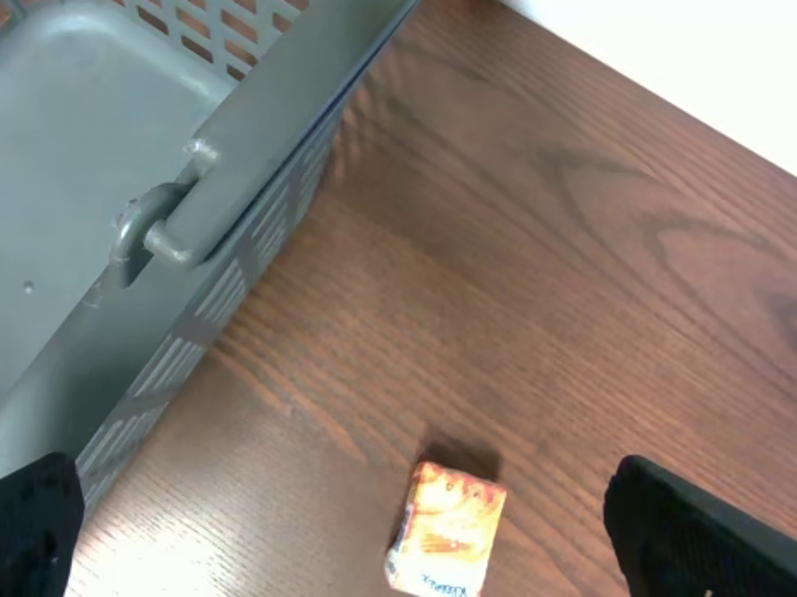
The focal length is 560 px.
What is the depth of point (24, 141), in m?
0.381
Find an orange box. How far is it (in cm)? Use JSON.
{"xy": [440, 553], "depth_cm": 32.2}
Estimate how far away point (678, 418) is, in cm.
37.9
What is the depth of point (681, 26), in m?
0.368
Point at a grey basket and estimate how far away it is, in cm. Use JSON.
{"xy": [14, 303], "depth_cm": 35.9}
